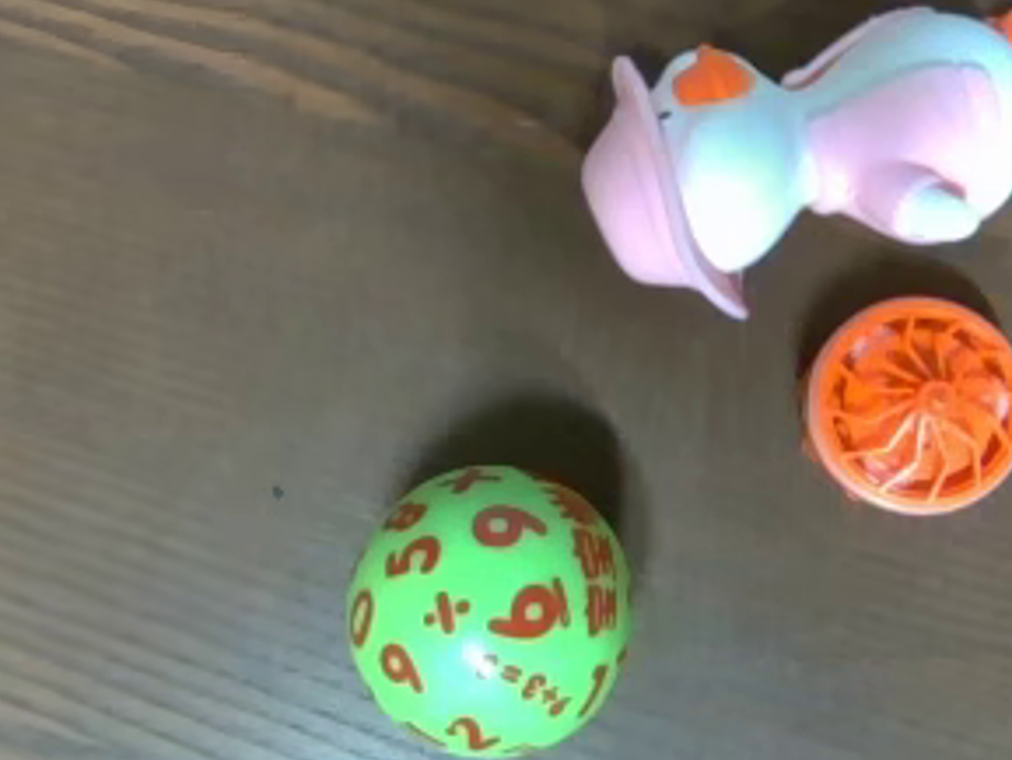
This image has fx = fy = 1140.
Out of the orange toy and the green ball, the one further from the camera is the orange toy.
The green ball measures 6.0 centimetres across.
